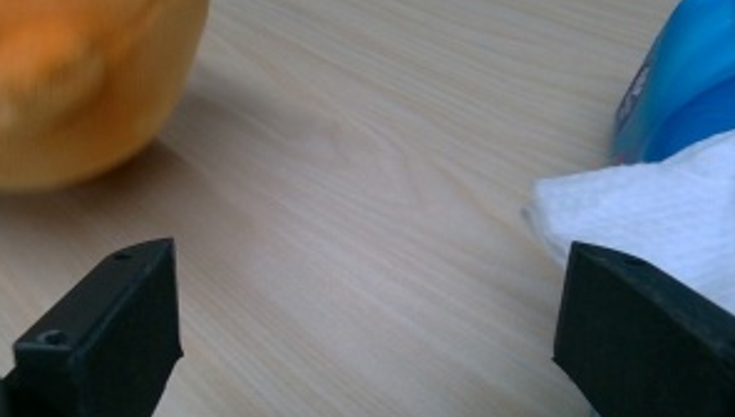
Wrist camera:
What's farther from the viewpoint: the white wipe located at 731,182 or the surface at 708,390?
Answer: white wipe located at 731,182
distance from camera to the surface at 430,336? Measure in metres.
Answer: 0.175
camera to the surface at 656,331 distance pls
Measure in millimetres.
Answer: 78
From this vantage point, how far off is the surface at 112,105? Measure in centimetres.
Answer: 16.9
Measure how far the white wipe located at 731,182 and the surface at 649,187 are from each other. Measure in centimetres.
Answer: 1.8
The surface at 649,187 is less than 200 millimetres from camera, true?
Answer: yes
